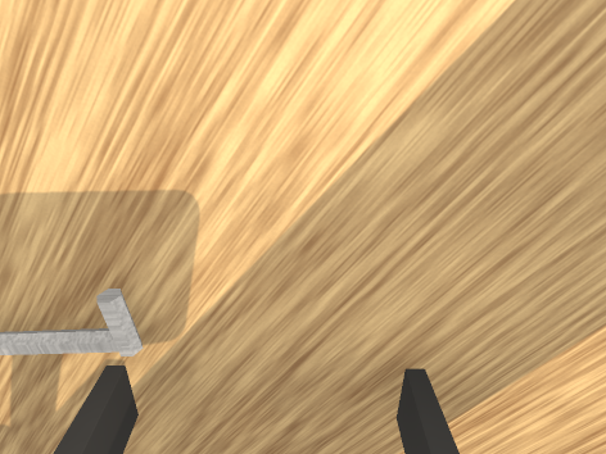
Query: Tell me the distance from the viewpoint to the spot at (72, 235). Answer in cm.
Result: 12cm.
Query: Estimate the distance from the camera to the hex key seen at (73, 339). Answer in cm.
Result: 13cm.
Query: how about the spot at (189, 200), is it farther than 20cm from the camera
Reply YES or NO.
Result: NO.
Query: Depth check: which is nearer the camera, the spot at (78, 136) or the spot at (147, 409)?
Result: The spot at (78, 136).
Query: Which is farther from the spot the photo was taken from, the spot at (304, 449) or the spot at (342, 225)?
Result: The spot at (304, 449).
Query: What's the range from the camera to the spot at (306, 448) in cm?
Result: 16cm.
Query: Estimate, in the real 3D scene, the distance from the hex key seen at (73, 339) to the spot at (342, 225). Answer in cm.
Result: 9cm.
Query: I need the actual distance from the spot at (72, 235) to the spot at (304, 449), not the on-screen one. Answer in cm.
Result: 11cm.
